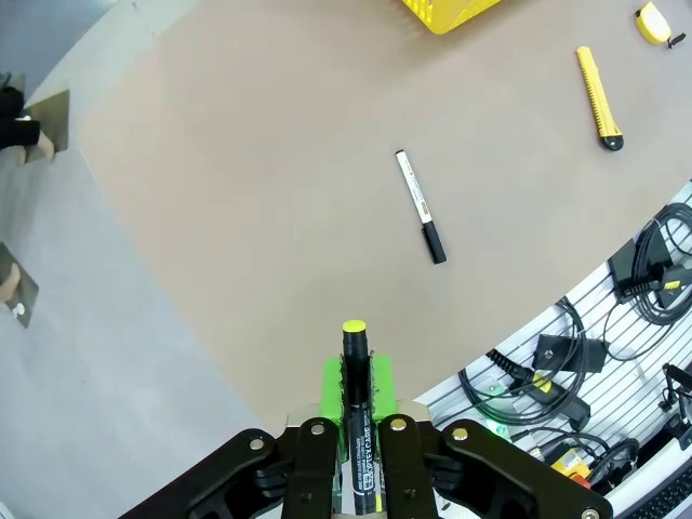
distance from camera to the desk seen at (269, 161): 44.9 cm
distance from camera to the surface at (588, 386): 60.4 cm
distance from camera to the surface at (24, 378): 157.7 cm
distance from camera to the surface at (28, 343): 153.2 cm
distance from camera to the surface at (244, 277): 47.0 cm
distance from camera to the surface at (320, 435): 10.8 cm
